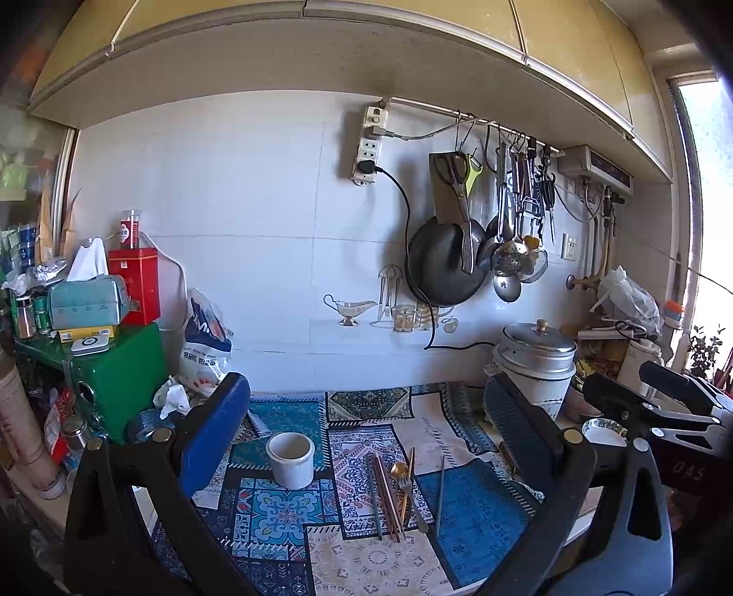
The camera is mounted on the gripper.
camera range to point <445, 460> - 56.1 cm
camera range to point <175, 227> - 58.5 cm
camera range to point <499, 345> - 71.1 cm
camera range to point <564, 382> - 57.0 cm
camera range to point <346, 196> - 64.6 cm
